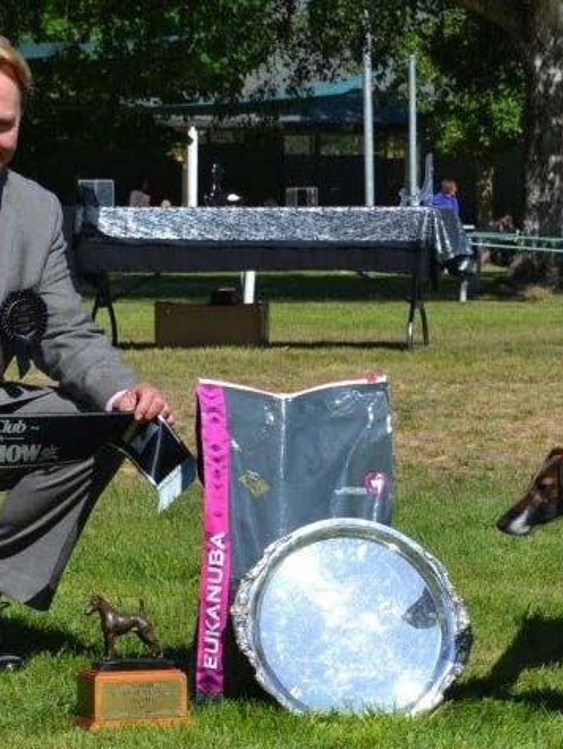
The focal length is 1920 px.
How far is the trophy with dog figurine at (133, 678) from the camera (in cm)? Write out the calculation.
Edges: (97, 594), (97, 729)
Physical size ≈ 27.6 cm
Size in the image = 729 − 594 = 135 px
Depth = focal length × physical size / size in the image = 1920 × 27.6 / 135 = 392.5 cm
